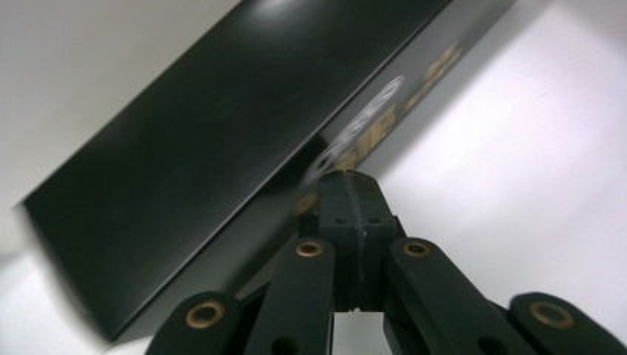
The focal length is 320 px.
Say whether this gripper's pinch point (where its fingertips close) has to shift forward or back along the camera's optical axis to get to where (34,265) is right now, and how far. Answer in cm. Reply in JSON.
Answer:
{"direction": "forward", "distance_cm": 2.9}

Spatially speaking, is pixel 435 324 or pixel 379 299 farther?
pixel 379 299

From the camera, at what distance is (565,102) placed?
12.7 centimetres

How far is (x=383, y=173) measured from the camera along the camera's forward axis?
130 millimetres

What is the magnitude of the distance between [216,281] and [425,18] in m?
0.089

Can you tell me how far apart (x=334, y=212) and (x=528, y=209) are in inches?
3.28

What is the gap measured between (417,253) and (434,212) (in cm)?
5.8

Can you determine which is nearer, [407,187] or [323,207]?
[323,207]

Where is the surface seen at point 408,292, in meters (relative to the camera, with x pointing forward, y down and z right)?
(0.062, 0.022, 0.018)

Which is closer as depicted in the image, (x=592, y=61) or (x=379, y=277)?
(x=379, y=277)

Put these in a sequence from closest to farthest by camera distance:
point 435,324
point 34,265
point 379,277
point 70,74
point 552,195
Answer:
point 435,324 < point 379,277 < point 552,195 < point 34,265 < point 70,74

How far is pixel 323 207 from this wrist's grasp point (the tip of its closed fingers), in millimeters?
31

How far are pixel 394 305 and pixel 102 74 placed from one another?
17.9cm

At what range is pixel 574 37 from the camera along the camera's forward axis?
0.435ft

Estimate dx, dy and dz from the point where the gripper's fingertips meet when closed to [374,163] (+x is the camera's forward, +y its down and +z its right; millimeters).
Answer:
(19, -13, 16)

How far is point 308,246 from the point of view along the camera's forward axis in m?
0.072

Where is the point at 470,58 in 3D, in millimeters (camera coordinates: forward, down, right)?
(138, -52, 68)

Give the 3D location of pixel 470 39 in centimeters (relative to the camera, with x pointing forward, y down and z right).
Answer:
(11.8, -5.1, 5.8)

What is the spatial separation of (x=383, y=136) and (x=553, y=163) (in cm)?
6.5

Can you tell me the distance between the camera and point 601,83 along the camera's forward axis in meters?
0.127

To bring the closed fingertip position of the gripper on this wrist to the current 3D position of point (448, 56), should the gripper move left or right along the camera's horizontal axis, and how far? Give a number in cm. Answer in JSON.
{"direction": "right", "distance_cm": 3.5}

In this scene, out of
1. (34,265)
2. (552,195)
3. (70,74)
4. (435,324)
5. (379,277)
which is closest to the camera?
(435,324)

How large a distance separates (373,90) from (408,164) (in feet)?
0.181

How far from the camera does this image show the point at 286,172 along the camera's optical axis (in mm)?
82

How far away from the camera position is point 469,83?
13.5 cm

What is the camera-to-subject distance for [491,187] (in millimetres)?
123

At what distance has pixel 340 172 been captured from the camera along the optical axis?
99 millimetres
